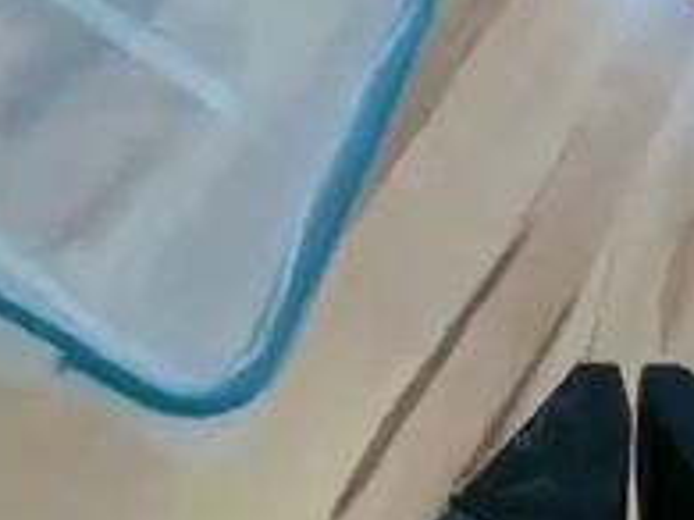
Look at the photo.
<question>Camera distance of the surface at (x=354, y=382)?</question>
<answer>Approximately 374 mm.</answer>
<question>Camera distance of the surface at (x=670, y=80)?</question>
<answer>Approximately 518 mm.</answer>
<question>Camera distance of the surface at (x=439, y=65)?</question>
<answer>Approximately 442 mm.</answer>
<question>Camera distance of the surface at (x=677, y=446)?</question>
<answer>Approximately 83 mm.</answer>
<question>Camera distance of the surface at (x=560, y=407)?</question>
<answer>Approximately 92 mm.</answer>
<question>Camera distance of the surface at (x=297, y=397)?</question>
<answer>Approximately 362 mm.</answer>
